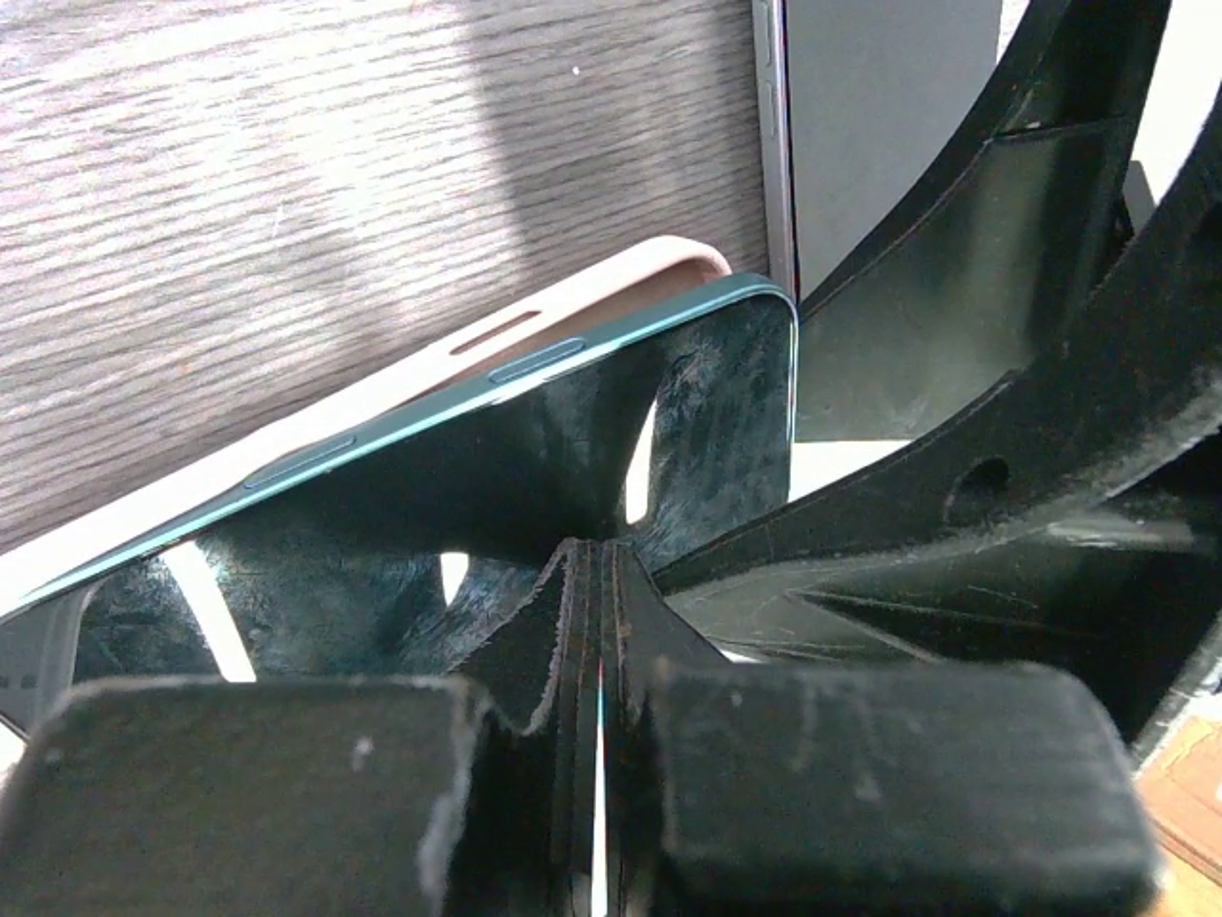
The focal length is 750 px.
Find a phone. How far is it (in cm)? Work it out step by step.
Pixel: (308, 572)
Endpoints: (11, 720), (794, 376)
Size in the image = sqrt((794 - 11)^2 + (720 - 376)^2) = 855 px
Actual size: about 14.9 cm
Distance from the camera = focal length * actual size / size in the image = 750 * 14.9 / 855 = 13.1 cm
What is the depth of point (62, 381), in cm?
10.8
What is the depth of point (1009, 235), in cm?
12.9
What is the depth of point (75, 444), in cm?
11.2
